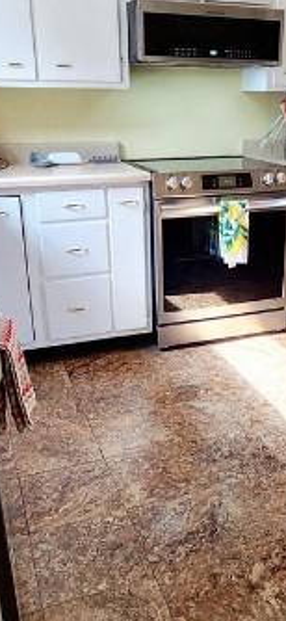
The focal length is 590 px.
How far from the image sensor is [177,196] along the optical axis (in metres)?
2.88

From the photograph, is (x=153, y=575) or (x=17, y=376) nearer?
(x=17, y=376)

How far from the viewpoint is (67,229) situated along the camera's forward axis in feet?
9.54

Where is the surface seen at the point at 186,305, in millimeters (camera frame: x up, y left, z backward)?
(20, -238, -3118)

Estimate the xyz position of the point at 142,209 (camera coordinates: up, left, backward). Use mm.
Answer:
(496, -6, -2980)

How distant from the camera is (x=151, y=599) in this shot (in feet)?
5.23

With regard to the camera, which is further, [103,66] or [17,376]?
[103,66]

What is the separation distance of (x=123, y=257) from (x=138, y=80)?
42.4 inches

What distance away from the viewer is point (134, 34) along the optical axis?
3.00m

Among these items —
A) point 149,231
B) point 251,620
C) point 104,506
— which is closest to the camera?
point 251,620

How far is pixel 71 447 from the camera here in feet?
7.66

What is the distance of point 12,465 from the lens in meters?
2.24

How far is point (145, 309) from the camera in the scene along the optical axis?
3.15 metres

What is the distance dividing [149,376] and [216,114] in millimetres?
1686

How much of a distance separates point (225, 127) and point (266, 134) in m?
0.27

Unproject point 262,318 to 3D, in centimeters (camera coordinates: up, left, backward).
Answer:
(-5, -68, -328)

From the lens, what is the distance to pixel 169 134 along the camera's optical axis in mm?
3511

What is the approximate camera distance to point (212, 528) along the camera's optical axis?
184cm

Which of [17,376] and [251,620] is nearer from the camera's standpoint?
[17,376]

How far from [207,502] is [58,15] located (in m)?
2.34

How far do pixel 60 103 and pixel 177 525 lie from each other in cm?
235

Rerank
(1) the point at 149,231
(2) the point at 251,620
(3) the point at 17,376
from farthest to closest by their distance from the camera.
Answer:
(1) the point at 149,231 > (2) the point at 251,620 > (3) the point at 17,376

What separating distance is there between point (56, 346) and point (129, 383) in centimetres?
54
